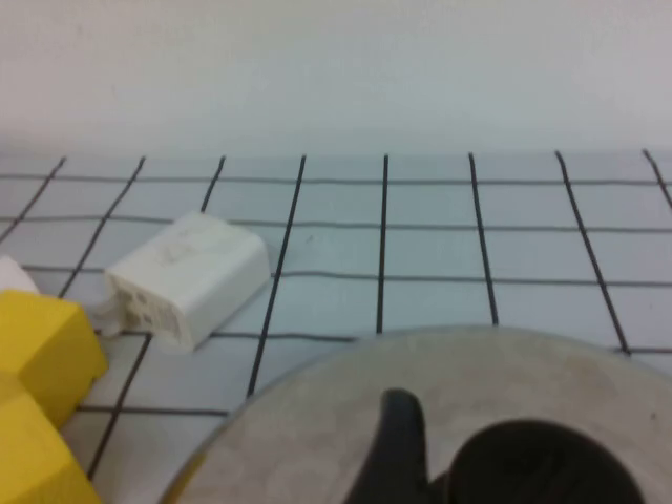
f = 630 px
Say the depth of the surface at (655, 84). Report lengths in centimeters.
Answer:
37.1 cm, roughly.
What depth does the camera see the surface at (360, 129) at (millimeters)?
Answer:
Estimated at 399 mm.
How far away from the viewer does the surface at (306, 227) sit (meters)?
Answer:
Depth: 0.352 m.
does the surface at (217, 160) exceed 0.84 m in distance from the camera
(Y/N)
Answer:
N
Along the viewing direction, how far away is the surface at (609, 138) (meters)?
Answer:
Roughly 0.396 m from the viewpoint.
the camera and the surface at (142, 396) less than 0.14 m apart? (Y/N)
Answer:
N
